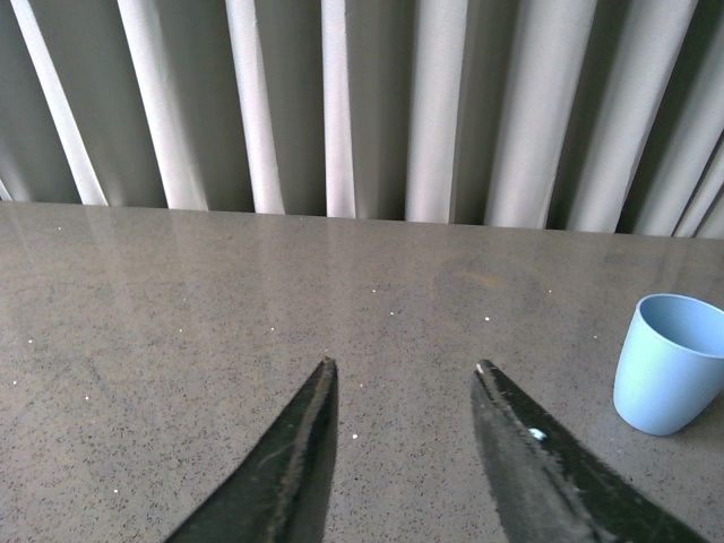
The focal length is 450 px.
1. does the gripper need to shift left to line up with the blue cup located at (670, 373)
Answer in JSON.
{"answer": false}
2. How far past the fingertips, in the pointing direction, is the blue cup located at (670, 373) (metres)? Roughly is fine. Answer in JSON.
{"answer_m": 0.18}
